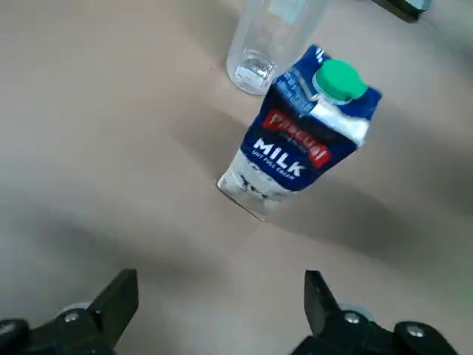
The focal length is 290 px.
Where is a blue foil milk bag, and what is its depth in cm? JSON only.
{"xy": [312, 121], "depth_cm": 18.1}
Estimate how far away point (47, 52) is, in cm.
35.9
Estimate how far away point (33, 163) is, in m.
0.312
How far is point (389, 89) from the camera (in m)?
0.499
